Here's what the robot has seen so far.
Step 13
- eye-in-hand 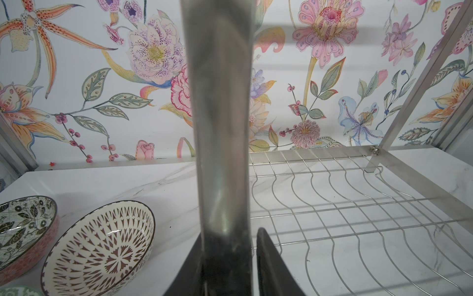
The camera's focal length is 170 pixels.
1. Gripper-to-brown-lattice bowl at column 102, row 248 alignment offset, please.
Left by 0.185m, down by 0.142m
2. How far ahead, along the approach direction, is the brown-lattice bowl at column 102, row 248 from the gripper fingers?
0.089m
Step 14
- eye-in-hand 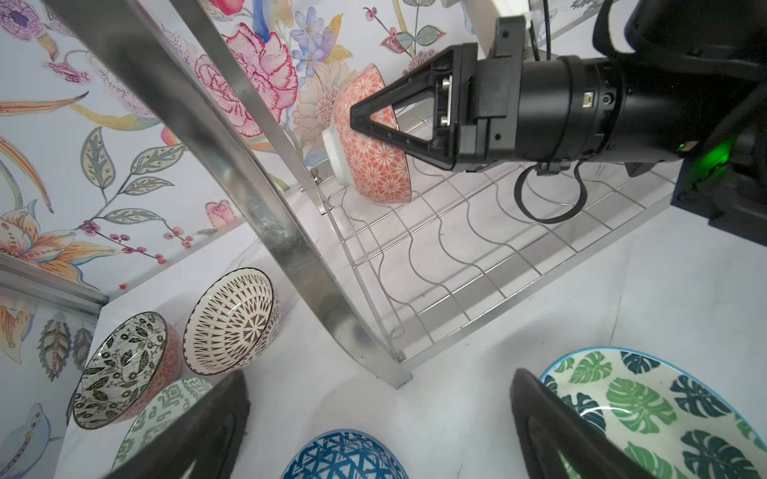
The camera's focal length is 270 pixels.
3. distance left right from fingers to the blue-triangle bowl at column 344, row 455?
Left by 0.028m
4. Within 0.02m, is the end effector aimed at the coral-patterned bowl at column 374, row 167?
No
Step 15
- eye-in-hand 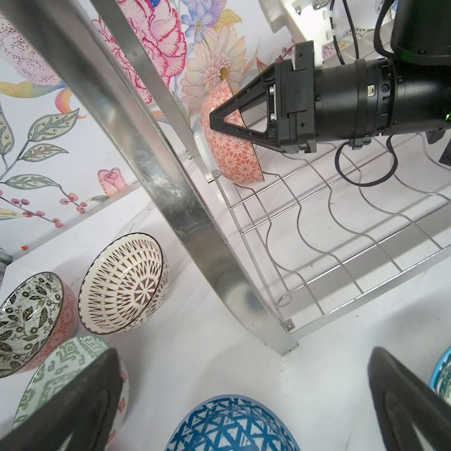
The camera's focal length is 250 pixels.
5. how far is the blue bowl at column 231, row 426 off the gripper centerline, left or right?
Left by 0.010m
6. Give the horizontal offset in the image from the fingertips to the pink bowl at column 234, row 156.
Left by 0.008m
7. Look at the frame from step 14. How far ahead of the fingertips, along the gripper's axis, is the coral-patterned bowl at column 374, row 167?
0.147m
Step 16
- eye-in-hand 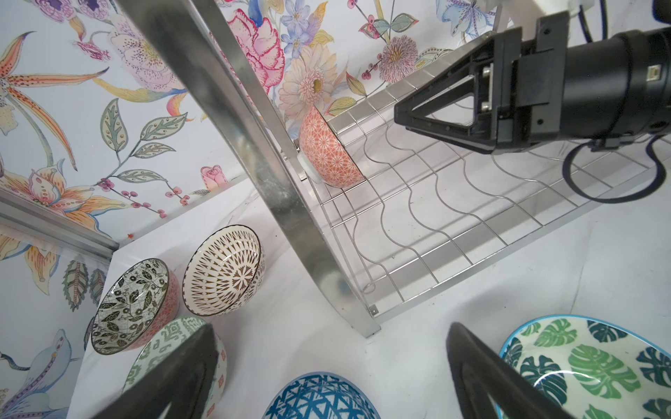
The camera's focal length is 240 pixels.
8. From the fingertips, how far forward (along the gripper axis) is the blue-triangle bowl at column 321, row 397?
0.063m
